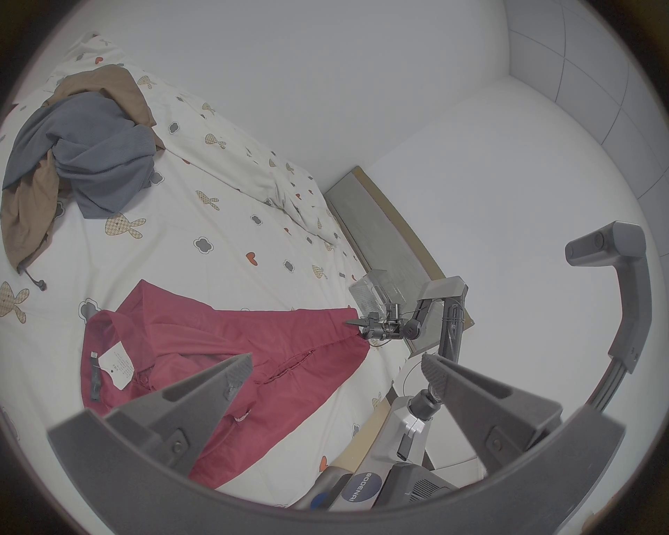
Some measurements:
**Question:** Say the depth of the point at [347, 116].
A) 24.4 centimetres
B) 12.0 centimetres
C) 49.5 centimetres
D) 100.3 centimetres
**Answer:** D) 100.3 centimetres

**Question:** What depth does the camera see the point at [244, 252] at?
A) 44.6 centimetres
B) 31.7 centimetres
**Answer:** A) 44.6 centimetres

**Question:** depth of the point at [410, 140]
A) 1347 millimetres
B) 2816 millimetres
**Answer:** A) 1347 millimetres

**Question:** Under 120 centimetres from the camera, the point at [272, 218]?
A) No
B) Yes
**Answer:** B) Yes

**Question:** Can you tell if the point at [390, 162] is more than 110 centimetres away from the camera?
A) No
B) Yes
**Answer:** B) Yes

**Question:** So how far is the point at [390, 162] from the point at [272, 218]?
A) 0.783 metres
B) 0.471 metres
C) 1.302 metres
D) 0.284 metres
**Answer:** C) 1.302 metres

